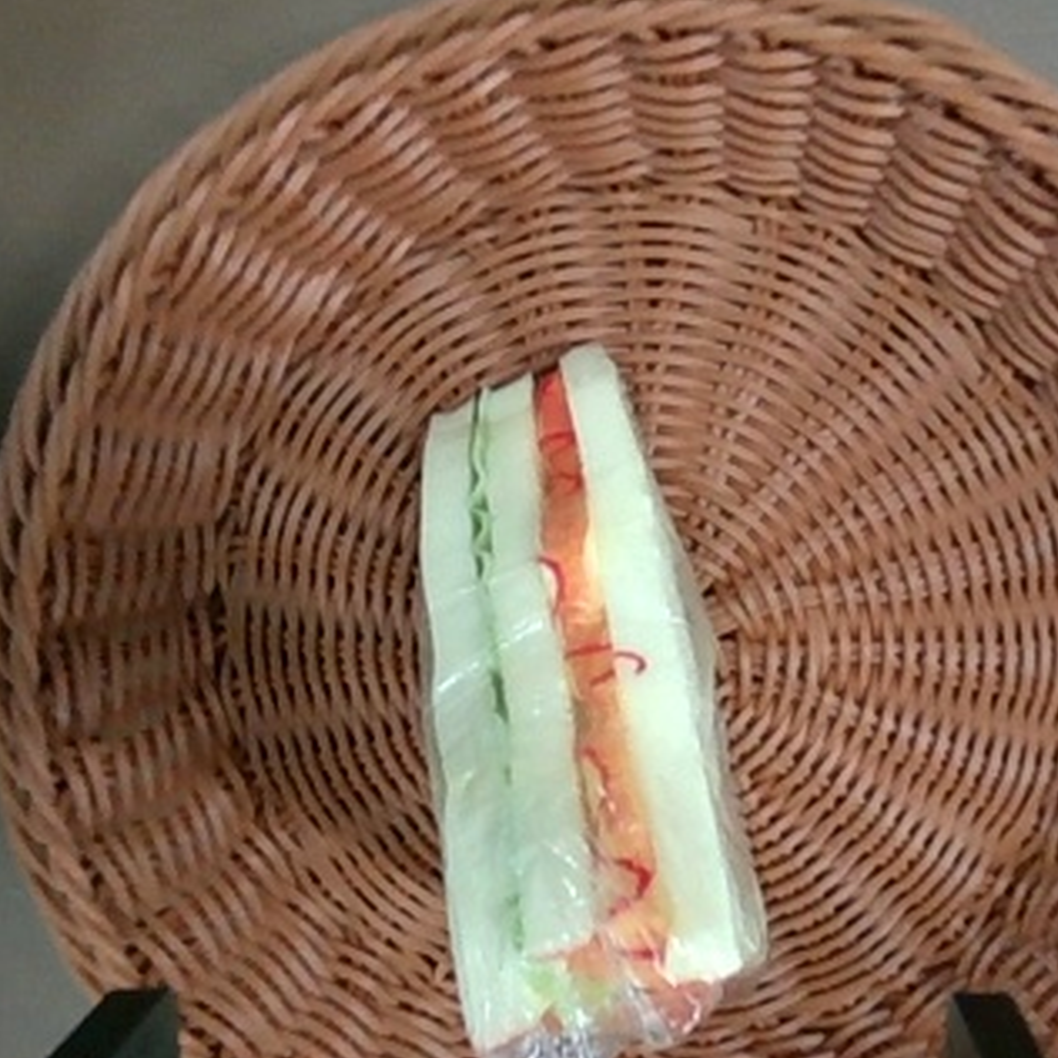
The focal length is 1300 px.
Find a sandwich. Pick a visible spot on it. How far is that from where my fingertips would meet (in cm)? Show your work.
Where the fingertips would meet: pixel (572, 1009), depth ≈ 16.3 cm
Sandwich: pixel (577, 724), depth ≈ 23.7 cm
Ahead = object depth - fingertip depth = 23.7 - 16.3 = 7.4 cm
Right of the fingertips ≈ -0.4 cm
Down from the fingertips ≈ -2.8 cm
Total distance = √(ahead² + right² + down²) = √(7.4² + (-0.4)² + (-2.8)²) = 7.9 cm
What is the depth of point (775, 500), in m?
0.312
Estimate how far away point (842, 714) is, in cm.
31.7
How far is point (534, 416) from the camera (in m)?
0.286
